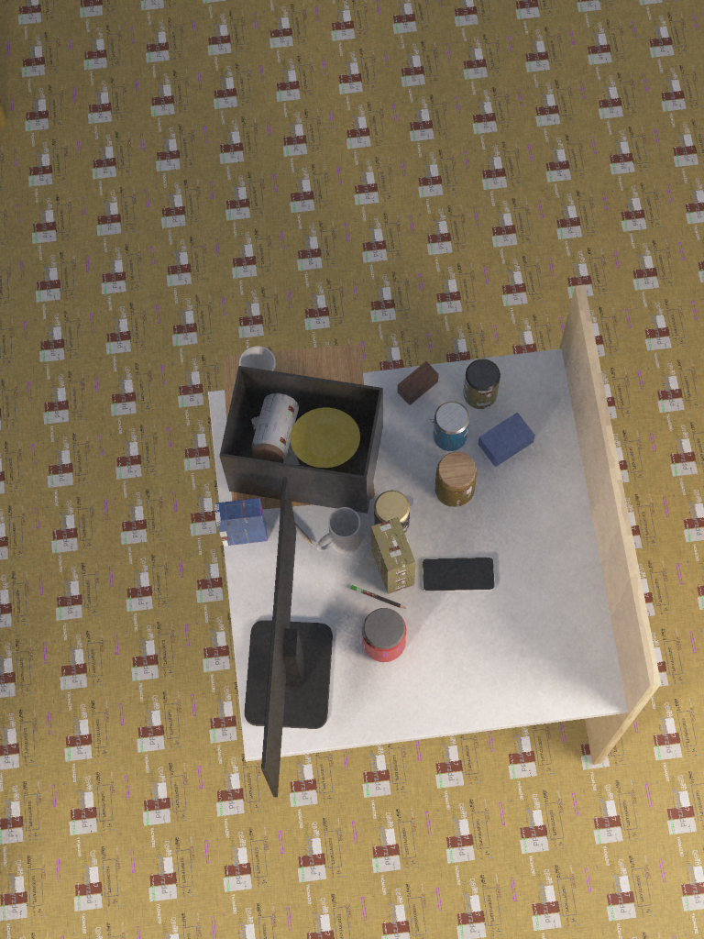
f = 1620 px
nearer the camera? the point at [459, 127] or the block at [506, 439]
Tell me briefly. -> Going with the block at [506, 439].
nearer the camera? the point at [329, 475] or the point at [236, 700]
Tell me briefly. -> Going with the point at [329, 475].
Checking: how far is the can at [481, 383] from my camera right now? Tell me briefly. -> The camera is 341 cm from the can at [481, 383].
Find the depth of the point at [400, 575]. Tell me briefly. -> 327 cm.
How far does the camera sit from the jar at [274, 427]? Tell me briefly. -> Roughly 333 cm.
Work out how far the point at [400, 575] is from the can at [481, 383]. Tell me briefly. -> Close to 45 cm.
